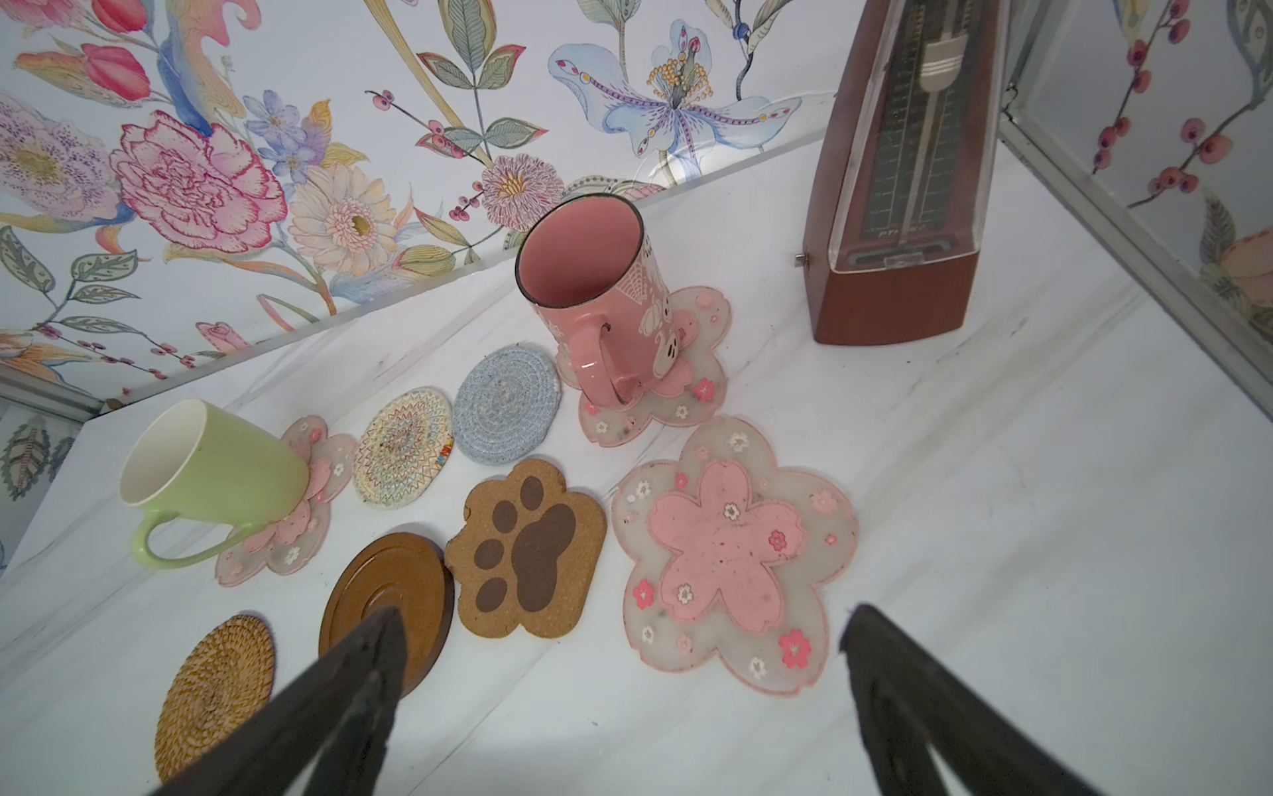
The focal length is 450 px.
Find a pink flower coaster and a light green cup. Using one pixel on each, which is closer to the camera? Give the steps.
Pink flower coaster: at (736, 532), depth ≈ 28.4 cm
Light green cup: at (209, 468), depth ≈ 33.9 cm
Compare the depths: 28.4 < 33.9
Closer: pink flower coaster
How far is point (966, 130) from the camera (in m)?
0.215
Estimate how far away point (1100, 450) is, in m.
0.245
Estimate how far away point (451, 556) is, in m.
0.335
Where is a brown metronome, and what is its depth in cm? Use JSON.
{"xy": [895, 222], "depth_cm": 25.3}
